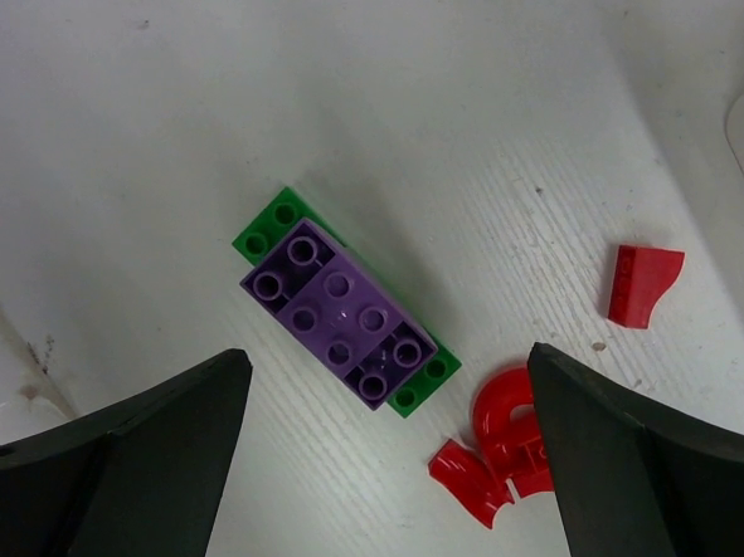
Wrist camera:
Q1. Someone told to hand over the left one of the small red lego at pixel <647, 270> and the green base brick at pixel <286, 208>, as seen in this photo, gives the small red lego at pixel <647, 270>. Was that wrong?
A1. Yes.

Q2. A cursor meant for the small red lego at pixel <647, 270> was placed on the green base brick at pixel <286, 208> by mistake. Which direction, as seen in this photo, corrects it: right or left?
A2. Right.

